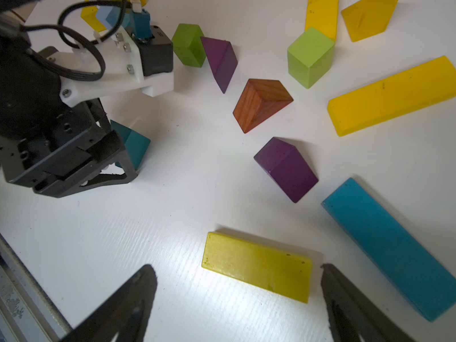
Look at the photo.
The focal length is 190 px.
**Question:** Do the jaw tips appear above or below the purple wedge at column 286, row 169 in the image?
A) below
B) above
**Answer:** A

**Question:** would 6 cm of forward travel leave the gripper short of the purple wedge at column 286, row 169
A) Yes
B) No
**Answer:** A

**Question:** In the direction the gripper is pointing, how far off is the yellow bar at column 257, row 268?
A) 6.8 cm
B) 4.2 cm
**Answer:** B

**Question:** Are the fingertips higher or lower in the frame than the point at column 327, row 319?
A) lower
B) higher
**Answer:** B

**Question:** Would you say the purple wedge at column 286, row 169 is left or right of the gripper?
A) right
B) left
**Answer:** A

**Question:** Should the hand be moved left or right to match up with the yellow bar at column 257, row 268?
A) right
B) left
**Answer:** A

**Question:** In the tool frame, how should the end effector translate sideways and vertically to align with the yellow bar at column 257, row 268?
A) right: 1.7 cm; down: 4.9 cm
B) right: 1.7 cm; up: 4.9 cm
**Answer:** A

